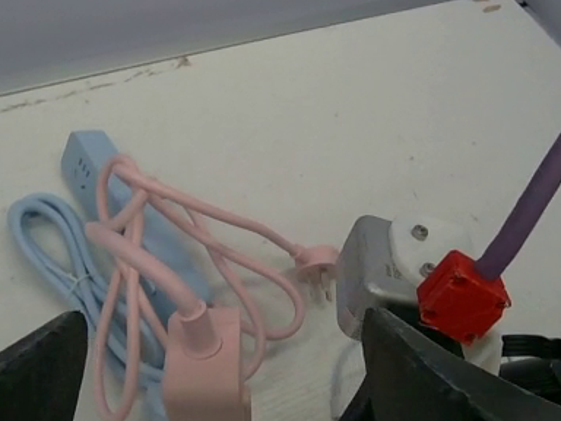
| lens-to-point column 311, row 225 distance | 48.3 centimetres |
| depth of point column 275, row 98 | 55.3 centimetres |
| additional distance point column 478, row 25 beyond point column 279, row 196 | 19.1 centimetres |
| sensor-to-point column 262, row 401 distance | 39.6 centimetres |
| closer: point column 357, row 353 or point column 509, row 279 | Point column 357, row 353 |
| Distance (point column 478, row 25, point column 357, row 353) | 44.8 centimetres |
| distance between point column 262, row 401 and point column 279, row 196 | 17.5 centimetres |
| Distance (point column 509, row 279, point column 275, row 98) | 26.9 centimetres |
